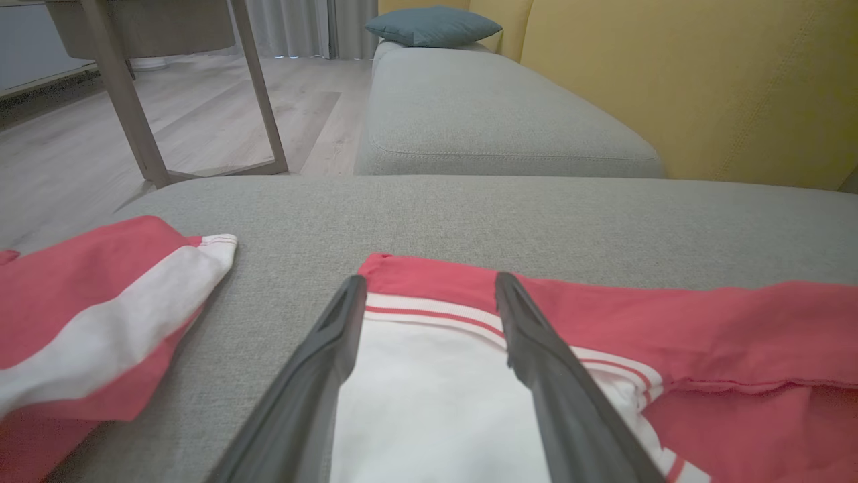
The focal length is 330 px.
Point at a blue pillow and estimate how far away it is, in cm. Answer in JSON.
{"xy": [432, 25], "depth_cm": 138.8}
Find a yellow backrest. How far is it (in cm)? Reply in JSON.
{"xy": [703, 81], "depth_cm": 54.6}
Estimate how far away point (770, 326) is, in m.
0.16
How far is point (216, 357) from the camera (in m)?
0.17
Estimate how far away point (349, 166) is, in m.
1.24
